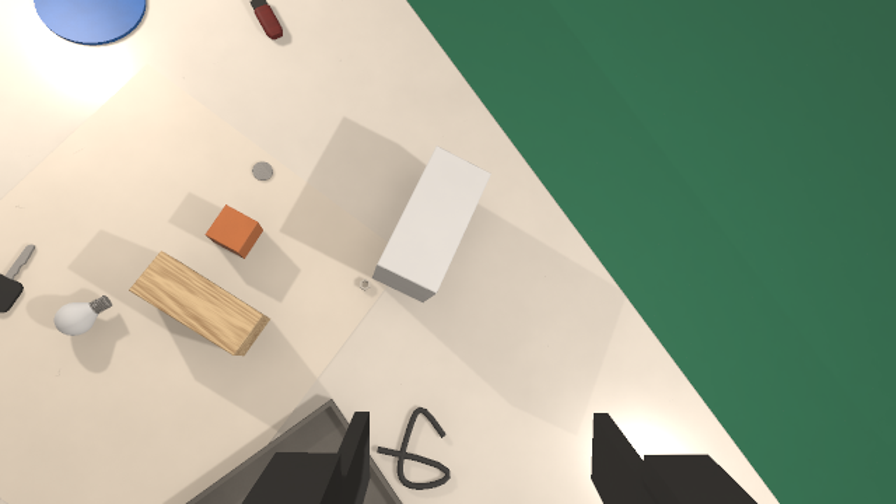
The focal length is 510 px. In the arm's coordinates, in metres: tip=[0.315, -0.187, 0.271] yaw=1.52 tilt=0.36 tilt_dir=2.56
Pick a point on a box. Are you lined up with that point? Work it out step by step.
Box: at (431, 226)
Going straight down, the gripper lands at: (386, 384)
Error right in the picture ≈ 0.028 m
Error up in the picture ≈ 0.135 m
Picture right, in the arm's axes = (cos(yaw), sin(yaw)) = (cos(1.52), sin(1.52)) = (0.051, 0.999)
Picture up, in the arm's axes = (-sin(yaw), cos(yaw)) = (-0.999, 0.051)
Move = error right × picture right + error up × picture up = 0.028 × (0.051, 0.999) + 0.135 × (-0.999, 0.051) = (-0.133, 0.035) m
Target = tip + move = (0.315, -0.187) + (-0.133, 0.035) = (0.182, -0.152) m
Distance to move = √((-0.133)² + 0.035²) = 0.138 m
Lined up (within 0.02 m)? 0.138 ≥ 0.02, so no
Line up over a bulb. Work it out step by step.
Bulb: at (80, 315)
Going straight down, the gripper lands at: (386, 384)
Error right in the picture ≈ -0.252 m
Error up in the picture ≈ 0.056 m
Picture right, in the arm's axes = (cos(yaw), sin(yaw)) = (cos(1.52), sin(1.52)) = (0.051, 0.999)
Picture up, in the arm's axes = (-sin(yaw), cos(yaw)) = (-0.999, 0.051)
Move = error right × picture right + error up × picture up = -0.252 × (0.051, 0.999) + 0.056 × (-0.999, 0.051) = (-0.069, -0.249) m
Target = tip + move = (0.315, -0.187) + (-0.069, -0.249) = (0.246, -0.436) m
Distance to move = √((-0.069)² + (-0.249)²) = 0.258 m
Already lined up (within 0.02 m)? 0.258 ≥ 0.02, so no
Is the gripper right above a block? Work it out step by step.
Block: at (199, 304)
Going straight down, the gripper lands at: (386, 384)
Error right in the picture ≈ -0.156 m
Error up in the picture ≈ 0.065 m
Picture right, in the arm's axes = (cos(yaw), sin(yaw)) = (cos(1.52), sin(1.52)) = (0.051, 0.999)
Picture up, in the arm's axes = (-sin(yaw), cos(yaw)) = (-0.999, 0.051)
Move = error right × picture right + error up × picture up = -0.156 × (0.051, 0.999) + 0.065 × (-0.999, 0.051) = (-0.073, -0.153) m
Target = tip + move = (0.315, -0.187) + (-0.073, -0.153) = (0.242, -0.340) m
Distance to move = √((-0.073)² + (-0.153)²) = 0.170 m
Lined up (within 0.02 m)? 0.170 ≥ 0.02, so no
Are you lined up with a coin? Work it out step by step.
Coin: at (262, 171)
Going straight down, the gripper lands at: (386, 384)
Error right in the picture ≈ -0.124 m
Error up in the picture ≈ 0.199 m
Picture right, in the arm's axes = (cos(yaw), sin(yaw)) = (cos(1.52), sin(1.52)) = (0.051, 0.999)
Picture up, in the arm's axes = (-sin(yaw), cos(yaw)) = (-0.999, 0.051)
Move = error right × picture right + error up × picture up = -0.124 × (0.051, 0.999) + 0.199 × (-0.999, 0.051) = (-0.205, -0.114) m
Target = tip + move = (0.315, -0.187) + (-0.205, -0.114) = (0.110, -0.301) m
Distance to move = √((-0.205)² + (-0.114)²) = 0.235 m
Lined up (within 0.02 m)? 0.235 ≥ 0.02, so no
